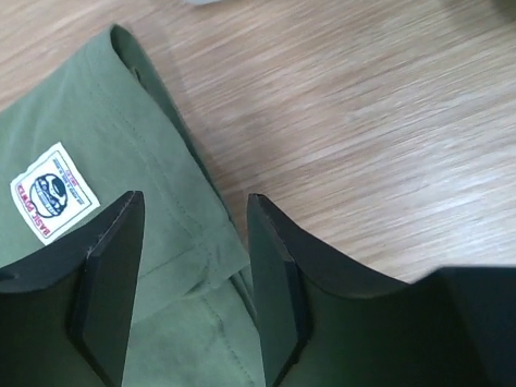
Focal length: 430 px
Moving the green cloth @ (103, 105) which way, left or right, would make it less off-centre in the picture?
Right.
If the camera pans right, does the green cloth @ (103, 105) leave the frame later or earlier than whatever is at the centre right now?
Earlier.
